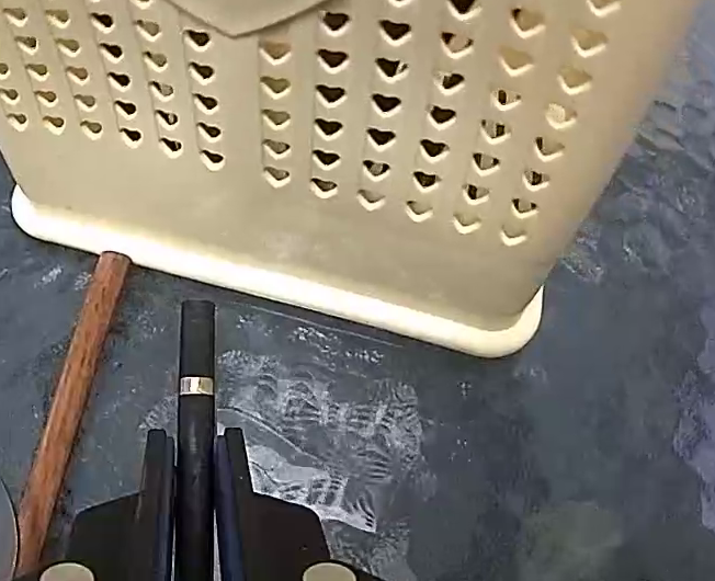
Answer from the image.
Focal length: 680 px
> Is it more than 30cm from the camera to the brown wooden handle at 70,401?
No.
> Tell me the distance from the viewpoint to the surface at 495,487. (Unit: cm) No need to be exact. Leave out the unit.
13
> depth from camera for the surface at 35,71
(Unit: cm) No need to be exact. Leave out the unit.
10
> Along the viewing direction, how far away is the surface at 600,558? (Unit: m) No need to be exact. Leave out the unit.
0.13
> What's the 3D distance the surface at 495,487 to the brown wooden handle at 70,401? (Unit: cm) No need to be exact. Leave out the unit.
9
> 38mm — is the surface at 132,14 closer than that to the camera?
No.
